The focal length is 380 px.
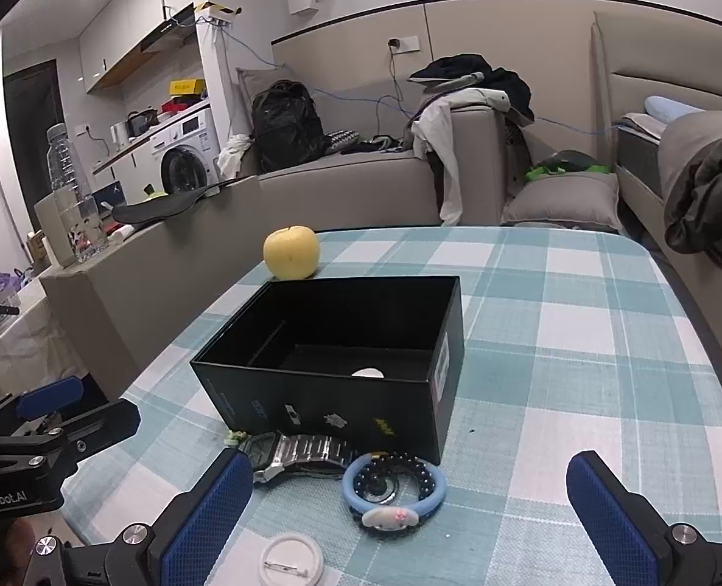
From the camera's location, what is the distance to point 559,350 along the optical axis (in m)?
0.279

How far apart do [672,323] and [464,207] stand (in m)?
1.159

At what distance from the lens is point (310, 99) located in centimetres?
168.3

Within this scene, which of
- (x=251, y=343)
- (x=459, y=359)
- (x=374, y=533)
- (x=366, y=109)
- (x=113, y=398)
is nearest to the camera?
(x=374, y=533)

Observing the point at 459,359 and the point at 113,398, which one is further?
the point at 113,398

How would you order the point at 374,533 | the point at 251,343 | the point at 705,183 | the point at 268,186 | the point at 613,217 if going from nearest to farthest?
the point at 374,533, the point at 251,343, the point at 705,183, the point at 613,217, the point at 268,186

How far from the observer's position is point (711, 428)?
0.536 ft

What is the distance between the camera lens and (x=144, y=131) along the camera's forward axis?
7.345 ft

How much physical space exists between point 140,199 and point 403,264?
2692mm

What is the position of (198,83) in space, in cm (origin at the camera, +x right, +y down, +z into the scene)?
(-104.0, -131.8, 190.8)

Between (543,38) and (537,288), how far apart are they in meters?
1.838

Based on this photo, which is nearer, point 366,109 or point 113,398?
point 113,398

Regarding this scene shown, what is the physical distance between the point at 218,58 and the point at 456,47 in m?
1.270

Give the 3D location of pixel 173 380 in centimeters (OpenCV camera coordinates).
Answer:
(-20.5, 8.7, 36.0)

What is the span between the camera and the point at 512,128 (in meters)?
1.678

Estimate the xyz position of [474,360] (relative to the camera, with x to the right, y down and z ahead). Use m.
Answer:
(0.092, 0.054, 0.292)

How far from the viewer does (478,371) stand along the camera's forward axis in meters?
0.280

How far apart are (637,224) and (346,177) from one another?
118.7 cm

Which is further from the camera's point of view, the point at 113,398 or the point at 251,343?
the point at 113,398

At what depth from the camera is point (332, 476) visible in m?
0.218

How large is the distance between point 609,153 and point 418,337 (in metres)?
1.735

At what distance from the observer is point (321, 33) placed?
186.2 centimetres

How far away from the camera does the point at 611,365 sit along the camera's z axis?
24.8cm
